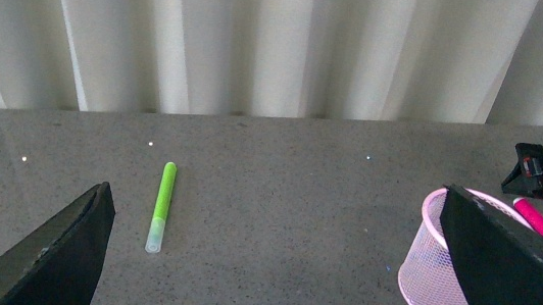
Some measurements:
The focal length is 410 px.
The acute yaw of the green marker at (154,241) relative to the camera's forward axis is 8°.
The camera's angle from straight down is 53°.
